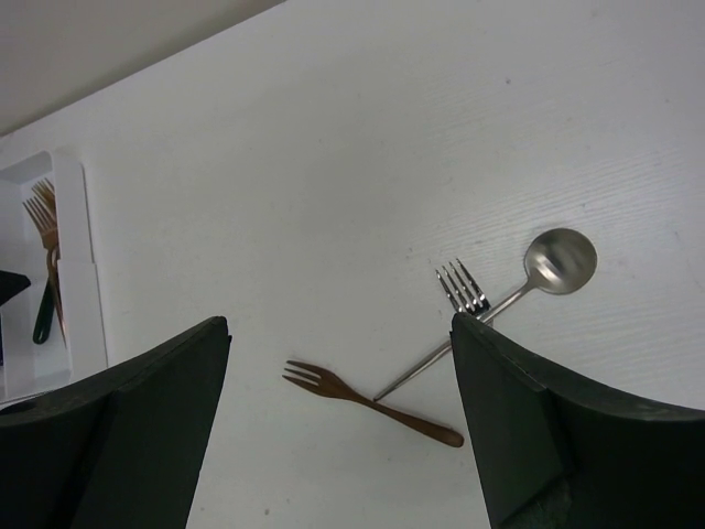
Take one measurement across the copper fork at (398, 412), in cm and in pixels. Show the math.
Real size ≈ 16.4 cm
Opposite edges: (286, 368), (463, 438)
Size in the image = sqrt((463 - 286)^2 + (438 - 368)^2) = 190 px
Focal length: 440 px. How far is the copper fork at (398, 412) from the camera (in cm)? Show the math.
Distance = focal length * real size / size in the image = 440 * 16.4 / 190 = 38.0 cm
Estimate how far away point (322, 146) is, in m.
0.415
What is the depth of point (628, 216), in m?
0.328
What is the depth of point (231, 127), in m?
0.449
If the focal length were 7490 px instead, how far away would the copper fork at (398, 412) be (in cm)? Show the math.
Distance = focal length * real size / size in the image = 7490 * 16.4 / 190 = 646.5 cm
